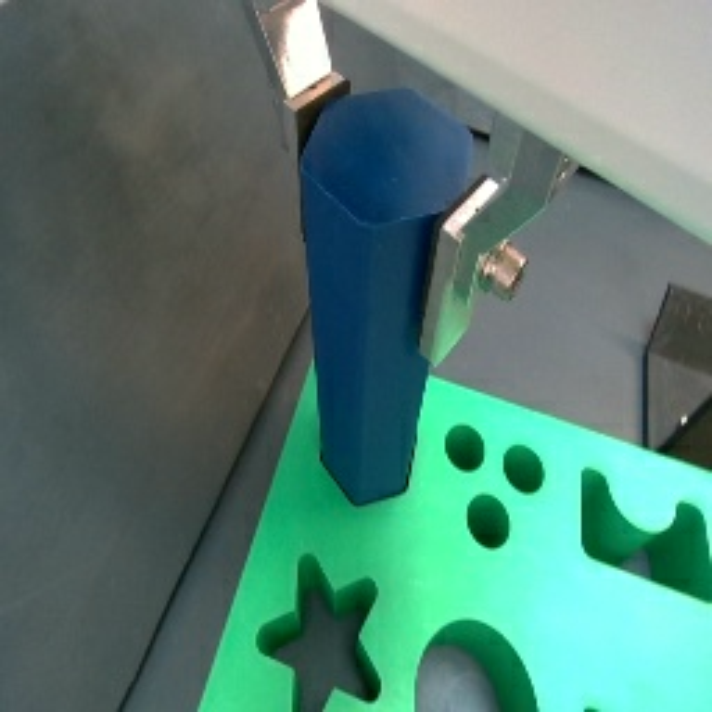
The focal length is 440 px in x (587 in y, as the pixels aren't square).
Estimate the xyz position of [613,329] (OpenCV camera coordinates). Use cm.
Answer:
(21.0, -1.8, 34.2)

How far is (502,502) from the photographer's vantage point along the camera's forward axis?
8.85 inches

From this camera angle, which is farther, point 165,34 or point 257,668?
point 165,34

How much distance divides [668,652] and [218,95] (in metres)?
0.343

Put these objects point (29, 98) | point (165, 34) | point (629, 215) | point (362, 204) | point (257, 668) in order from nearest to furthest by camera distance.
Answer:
point (362, 204) < point (257, 668) < point (29, 98) < point (165, 34) < point (629, 215)

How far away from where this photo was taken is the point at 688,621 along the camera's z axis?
0.199m

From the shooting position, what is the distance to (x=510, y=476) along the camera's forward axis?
0.818ft

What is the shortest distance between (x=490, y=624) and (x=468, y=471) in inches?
2.80

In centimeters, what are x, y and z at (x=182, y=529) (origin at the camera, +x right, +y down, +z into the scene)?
(-9.4, 7.3, 24.7)

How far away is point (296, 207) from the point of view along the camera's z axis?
33.8 centimetres

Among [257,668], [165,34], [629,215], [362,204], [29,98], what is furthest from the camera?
[629,215]

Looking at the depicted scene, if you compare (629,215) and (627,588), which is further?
(629,215)

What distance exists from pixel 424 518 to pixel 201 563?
0.437 feet

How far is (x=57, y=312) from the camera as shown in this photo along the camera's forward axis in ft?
0.694

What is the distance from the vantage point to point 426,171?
0.124 metres

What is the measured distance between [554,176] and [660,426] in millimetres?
274

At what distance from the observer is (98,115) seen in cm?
23.5

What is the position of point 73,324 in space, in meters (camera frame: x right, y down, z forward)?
(-0.137, -0.013, 0.216)

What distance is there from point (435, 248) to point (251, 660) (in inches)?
6.11

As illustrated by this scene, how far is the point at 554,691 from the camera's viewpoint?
0.185 metres

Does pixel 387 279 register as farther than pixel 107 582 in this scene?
No

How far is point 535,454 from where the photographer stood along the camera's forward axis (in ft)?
0.776

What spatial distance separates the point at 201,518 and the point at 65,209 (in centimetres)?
14.4
